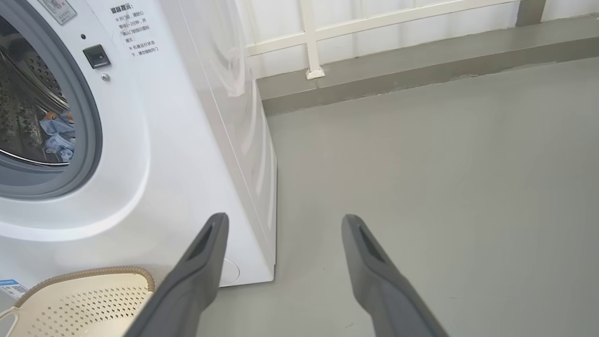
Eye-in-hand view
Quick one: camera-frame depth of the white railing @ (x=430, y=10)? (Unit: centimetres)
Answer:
97 cm.
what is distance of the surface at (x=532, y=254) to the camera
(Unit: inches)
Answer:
19 in.
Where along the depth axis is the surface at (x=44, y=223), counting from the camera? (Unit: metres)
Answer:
0.42 m.
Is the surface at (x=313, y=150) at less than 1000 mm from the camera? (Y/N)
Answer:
Y.
